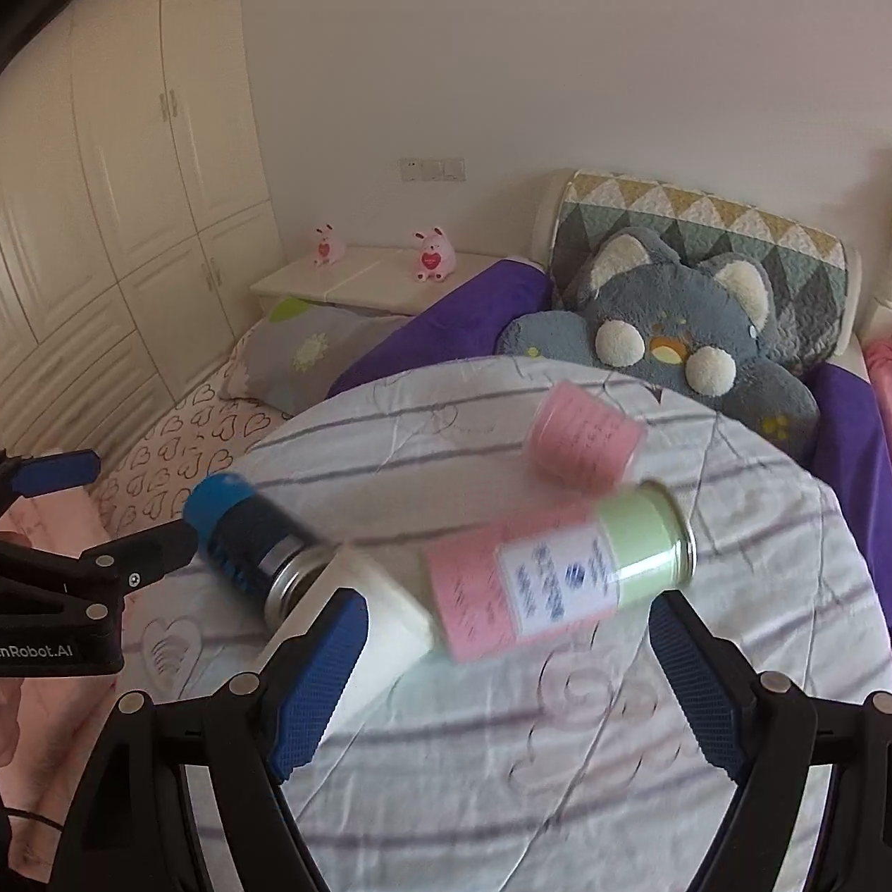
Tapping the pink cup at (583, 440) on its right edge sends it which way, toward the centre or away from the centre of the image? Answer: toward the centre
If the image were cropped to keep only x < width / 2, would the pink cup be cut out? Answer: yes
